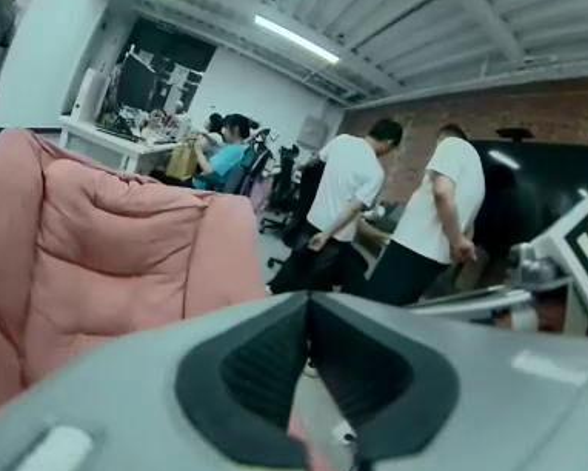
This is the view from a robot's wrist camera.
Give me the depth of pixel 393,336.
1) 0.04 m
2) 0.02 m
3) 0.01 m
4) 0.08 m
4
How much extra distance from the camera does pixel 285,126 have compared with pixel 86,122?
1) 2.89 m
2) 5.57 m
3) 10.75 m
1
what is distance between pixel 376,277 and pixel 285,126
1) 1.49 m
2) 3.58 m
3) 5.54 m
4) 2.31 m
2
